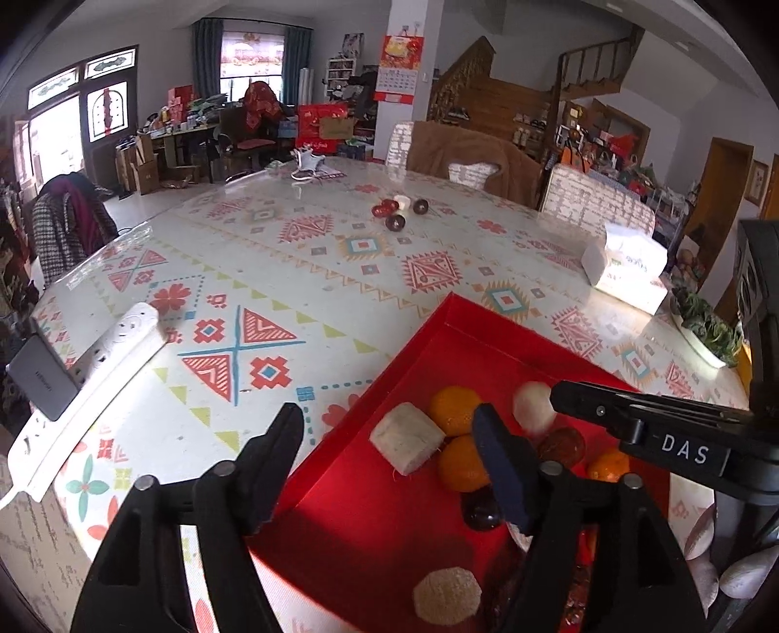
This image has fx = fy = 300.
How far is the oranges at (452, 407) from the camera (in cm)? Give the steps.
Real span ~ 2.9 cm
Edges: (444, 432), (461, 386)
Span in the image = sqrt((461 - 444)**2 + (432 - 386)**2) = 49 px
Distance = focal length * real span / span in the image = 300 * 2.9 / 49 = 17.8 cm
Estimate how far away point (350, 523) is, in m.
0.14
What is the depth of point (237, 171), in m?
2.62
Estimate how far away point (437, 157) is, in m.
0.80
